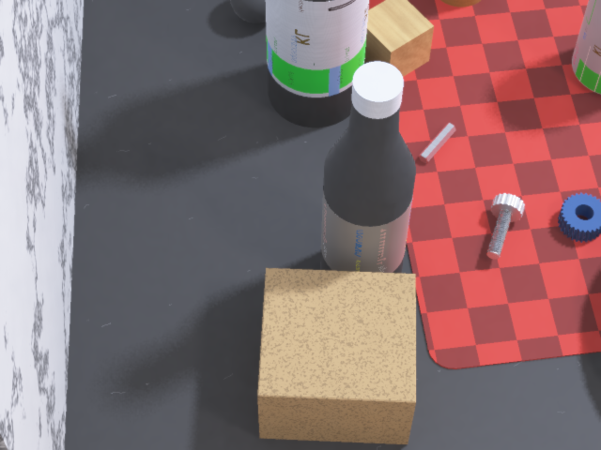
From the lens, the cube at 398,36 is about 104.3 centimeters away.
The z-distance from the camera to the bottle at 368,180 is 83.6 centimeters.
The difference in camera distance, the spot at 464,126 minus the spot at 354,405, is 19.2 centimeters.
For the spot at 303,335 versus the spot at 497,54, closer to the camera is the spot at 303,335.
Looking through the camera, the gear at 577,224 is about 98.7 centimeters away.
